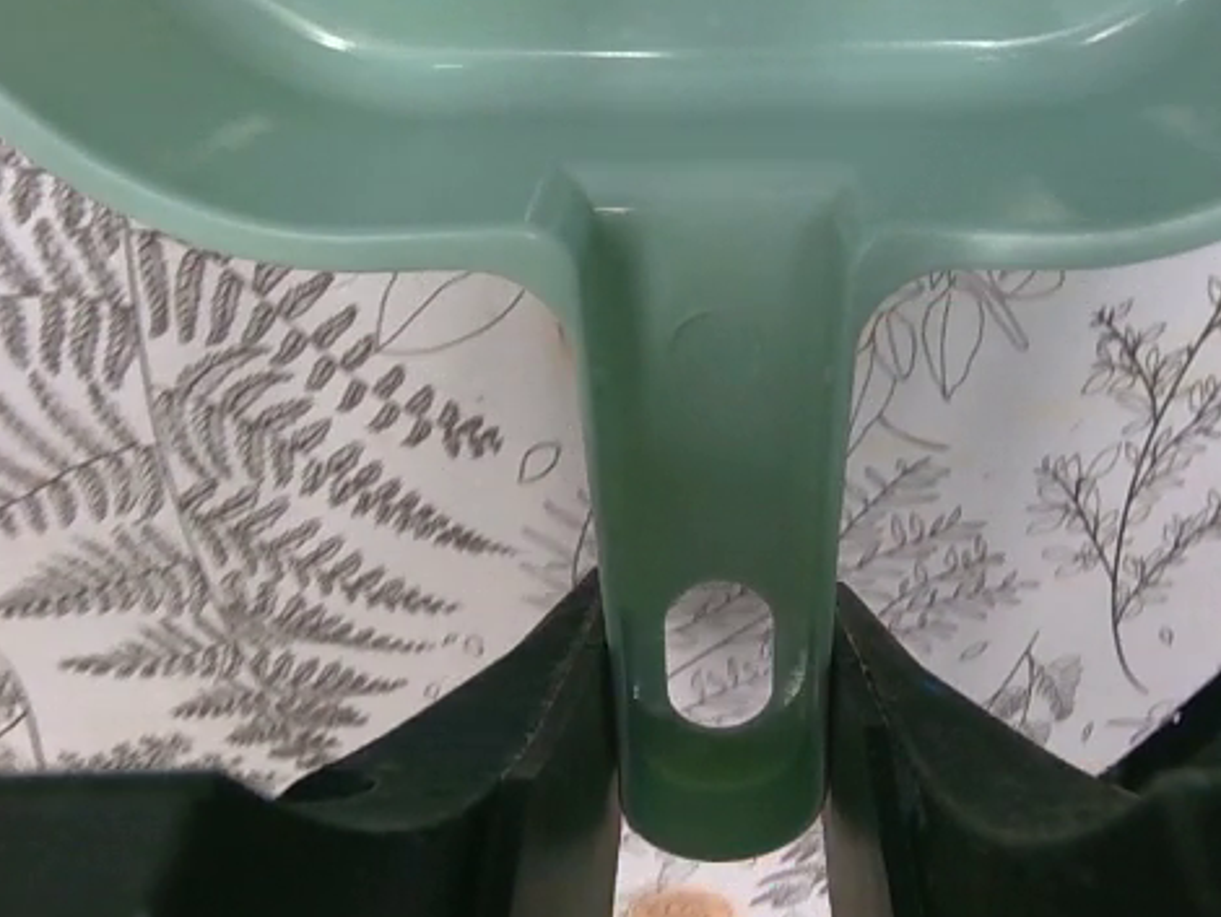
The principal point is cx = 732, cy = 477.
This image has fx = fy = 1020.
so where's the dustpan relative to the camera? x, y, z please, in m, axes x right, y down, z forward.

[-0.002, -0.041, 0.107]

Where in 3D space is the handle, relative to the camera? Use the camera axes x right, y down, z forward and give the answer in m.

[-0.002, -0.015, 0.092]

